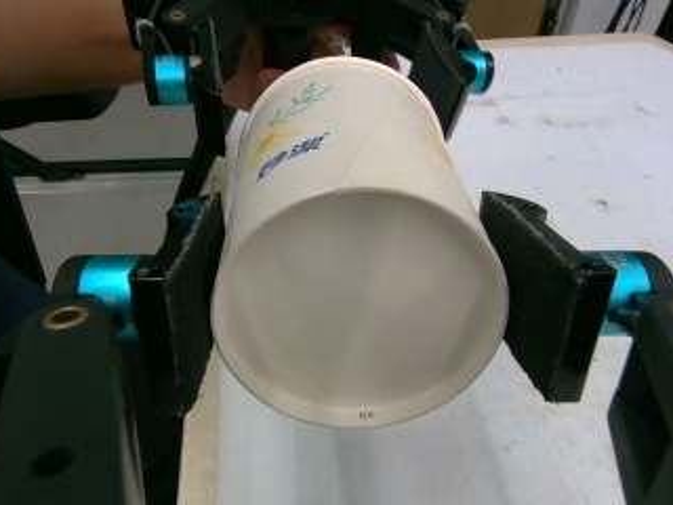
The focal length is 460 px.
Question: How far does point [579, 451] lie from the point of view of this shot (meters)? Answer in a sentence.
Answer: In this image, the depth of point [579, 451] is roughly 0.193 m.

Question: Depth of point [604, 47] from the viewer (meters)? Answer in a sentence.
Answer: In camera coordinates, point [604, 47] has a depth of 0.553 m.

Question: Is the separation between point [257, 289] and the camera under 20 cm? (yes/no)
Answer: yes

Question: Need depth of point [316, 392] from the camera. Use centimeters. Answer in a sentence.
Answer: The range from the camera to point [316, 392] is 8.8 cm.

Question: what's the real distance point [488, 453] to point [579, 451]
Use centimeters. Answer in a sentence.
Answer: As the crow flies, point [488, 453] to point [579, 451] is 3.8 cm.

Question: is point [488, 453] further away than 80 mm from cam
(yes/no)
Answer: yes

